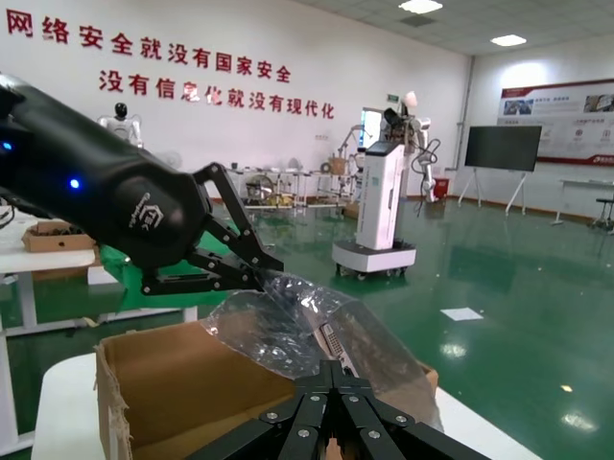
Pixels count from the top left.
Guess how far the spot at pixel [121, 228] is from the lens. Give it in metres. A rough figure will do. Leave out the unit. 0.3
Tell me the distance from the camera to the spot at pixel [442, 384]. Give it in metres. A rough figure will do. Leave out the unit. 1.9
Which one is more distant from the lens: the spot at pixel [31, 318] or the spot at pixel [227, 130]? spot at pixel [227, 130]
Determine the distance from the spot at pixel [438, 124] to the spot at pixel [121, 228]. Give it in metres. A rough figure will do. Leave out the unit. 8.2
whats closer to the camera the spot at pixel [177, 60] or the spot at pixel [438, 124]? spot at pixel [177, 60]
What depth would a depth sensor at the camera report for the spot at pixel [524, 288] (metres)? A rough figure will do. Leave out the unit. 3.4
